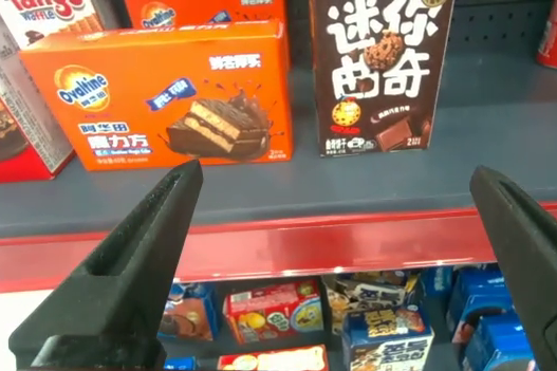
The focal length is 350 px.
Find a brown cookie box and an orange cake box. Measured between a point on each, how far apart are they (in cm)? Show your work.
Brown cookie box: at (382, 74), depth ≈ 24.3 cm
Orange cake box: at (161, 95), depth ≈ 25.1 cm
Difference in the image plane ≈ 15.9 cm
Depth difference = 25.1 - 24.3 = 0.8 cm
Total distance = √(difference in the image plane² + depth difference²) = √(15.9² + 0.8²) = 15.9 cm
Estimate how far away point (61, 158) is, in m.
0.28
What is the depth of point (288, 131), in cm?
26.9
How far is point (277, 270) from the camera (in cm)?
24.5
